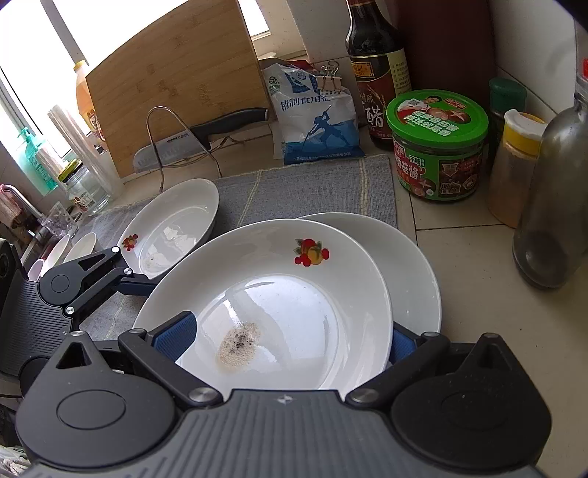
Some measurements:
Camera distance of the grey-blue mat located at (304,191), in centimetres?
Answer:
Approximately 32 cm.
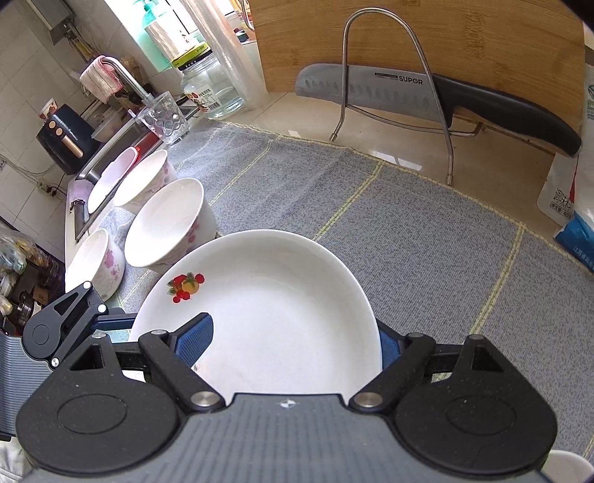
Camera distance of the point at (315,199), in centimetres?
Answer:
Approximately 26 cm.
